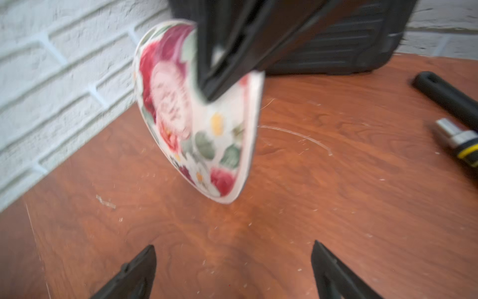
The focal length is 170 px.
how far is the hand from the rose-printed coaster seen at x=203, y=134 at the finger tips
Use m. A rough figure will do. -> Something like 0.07 metres.
